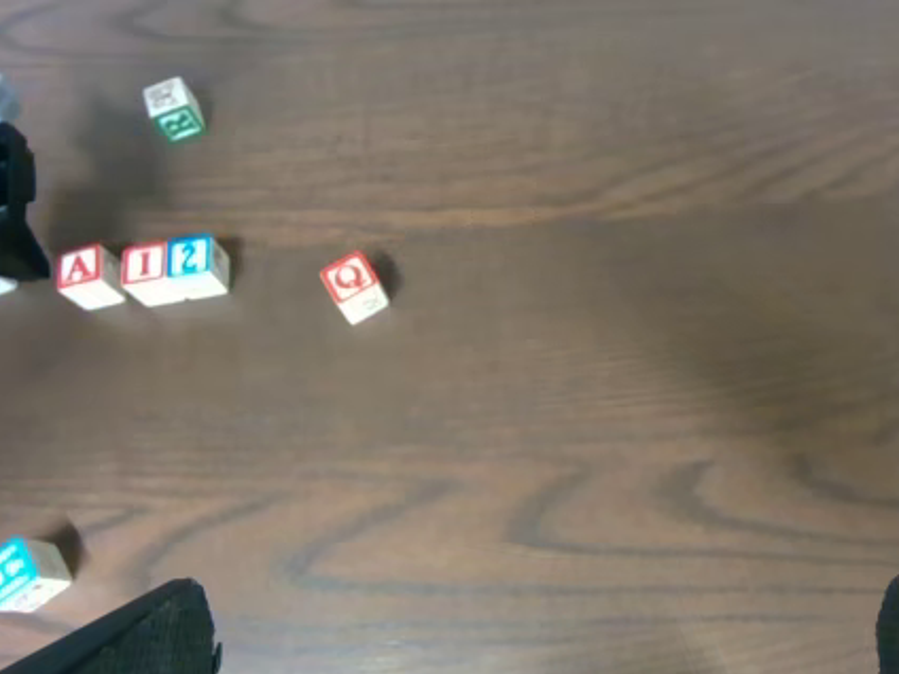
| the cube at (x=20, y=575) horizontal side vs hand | left |
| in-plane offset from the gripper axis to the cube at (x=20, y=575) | 29.4 cm to the left / 19.1 cm down |
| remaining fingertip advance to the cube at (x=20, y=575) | 23.1 cm |
